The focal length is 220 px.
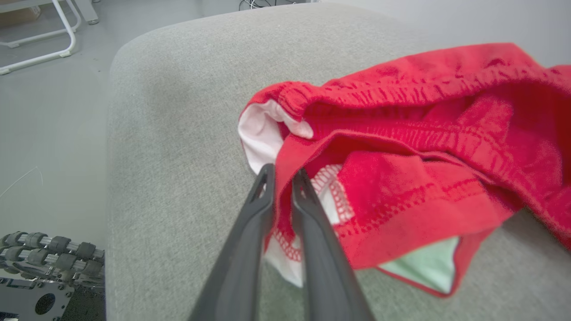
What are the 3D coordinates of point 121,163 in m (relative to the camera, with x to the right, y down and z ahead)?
(-0.120, -0.009, 0.156)

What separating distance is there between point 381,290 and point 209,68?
259 millimetres

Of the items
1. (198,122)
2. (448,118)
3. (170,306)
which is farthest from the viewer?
(198,122)

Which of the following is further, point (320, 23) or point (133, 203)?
point (320, 23)

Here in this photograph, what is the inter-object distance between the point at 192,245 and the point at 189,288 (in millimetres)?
23

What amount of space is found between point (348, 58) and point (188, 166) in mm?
205

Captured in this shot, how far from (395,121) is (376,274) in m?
0.08

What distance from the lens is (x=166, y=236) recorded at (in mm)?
118

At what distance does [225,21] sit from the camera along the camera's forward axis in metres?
0.37

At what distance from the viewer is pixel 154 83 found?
0.748 feet

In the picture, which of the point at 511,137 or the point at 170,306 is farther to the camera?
the point at 511,137

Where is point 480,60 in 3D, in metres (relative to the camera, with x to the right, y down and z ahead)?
(0.112, -0.067, 0.120)

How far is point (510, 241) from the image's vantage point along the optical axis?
100 mm

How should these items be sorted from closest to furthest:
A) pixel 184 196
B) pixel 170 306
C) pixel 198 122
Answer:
pixel 170 306, pixel 184 196, pixel 198 122

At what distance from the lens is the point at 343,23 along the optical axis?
0.33m

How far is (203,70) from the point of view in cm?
24.1

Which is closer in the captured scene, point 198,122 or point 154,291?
point 154,291

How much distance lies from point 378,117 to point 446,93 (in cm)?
3.5

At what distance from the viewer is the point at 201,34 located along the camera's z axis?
323 millimetres

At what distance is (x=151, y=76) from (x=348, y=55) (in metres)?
0.22

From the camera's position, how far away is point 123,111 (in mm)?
196

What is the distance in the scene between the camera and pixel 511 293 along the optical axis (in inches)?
3.42

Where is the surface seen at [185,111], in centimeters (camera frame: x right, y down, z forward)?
(-9.1, -5.8, 19.5)
